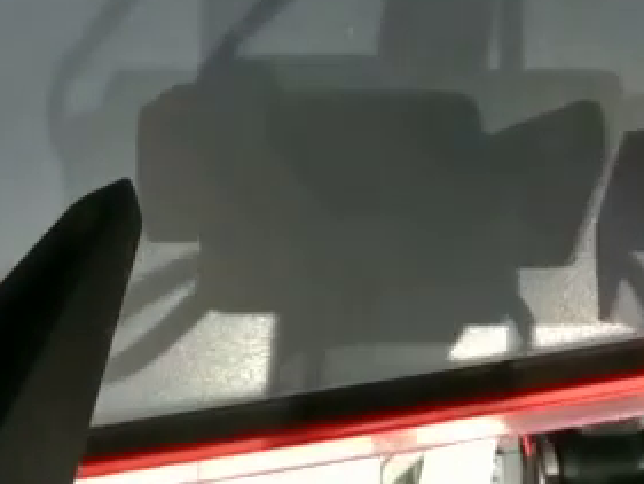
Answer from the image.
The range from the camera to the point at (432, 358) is 17 centimetres.
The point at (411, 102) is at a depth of 16 centimetres.
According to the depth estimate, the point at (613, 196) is 16 centimetres from the camera.
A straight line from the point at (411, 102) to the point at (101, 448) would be 11 centimetres long.
